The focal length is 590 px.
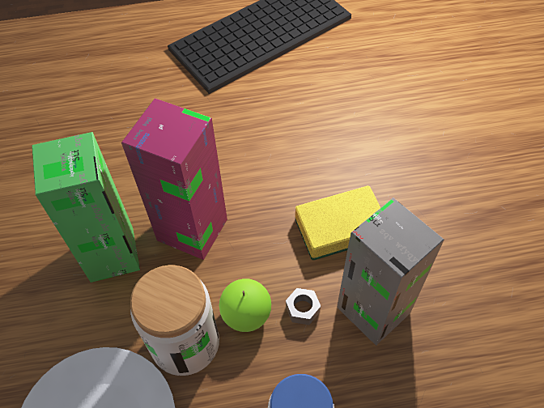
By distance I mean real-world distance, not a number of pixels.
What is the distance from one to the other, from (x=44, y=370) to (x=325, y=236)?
0.387 metres

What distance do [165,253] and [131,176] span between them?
0.473 feet

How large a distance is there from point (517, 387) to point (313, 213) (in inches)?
12.83

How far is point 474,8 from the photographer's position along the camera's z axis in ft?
3.515

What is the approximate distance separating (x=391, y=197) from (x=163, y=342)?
40.0 centimetres

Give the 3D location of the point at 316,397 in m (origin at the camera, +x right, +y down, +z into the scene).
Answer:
(0.043, 0.186, 0.572)

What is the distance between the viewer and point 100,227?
69.1cm

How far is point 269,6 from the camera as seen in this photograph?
1059mm

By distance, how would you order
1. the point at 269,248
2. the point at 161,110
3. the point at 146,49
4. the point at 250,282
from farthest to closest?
the point at 146,49
the point at 269,248
the point at 250,282
the point at 161,110

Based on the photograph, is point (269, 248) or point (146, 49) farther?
point (146, 49)

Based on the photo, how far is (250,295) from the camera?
71.2cm

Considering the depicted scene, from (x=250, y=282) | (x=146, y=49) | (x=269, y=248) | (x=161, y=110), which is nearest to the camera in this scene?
(x=161, y=110)

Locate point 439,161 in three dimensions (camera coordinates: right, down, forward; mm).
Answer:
(250, -63, 888)

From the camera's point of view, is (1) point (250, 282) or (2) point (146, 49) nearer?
(1) point (250, 282)

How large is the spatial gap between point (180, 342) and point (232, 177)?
0.317 m

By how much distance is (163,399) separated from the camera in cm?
68.8

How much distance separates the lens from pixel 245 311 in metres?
0.705

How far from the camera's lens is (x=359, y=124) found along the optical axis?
3.050 feet

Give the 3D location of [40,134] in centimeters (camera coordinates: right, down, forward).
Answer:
(-36.4, -10.8, 92.9)

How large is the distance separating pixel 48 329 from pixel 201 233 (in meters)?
0.230

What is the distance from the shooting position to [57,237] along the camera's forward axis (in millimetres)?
828

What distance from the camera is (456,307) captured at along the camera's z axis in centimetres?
76.2
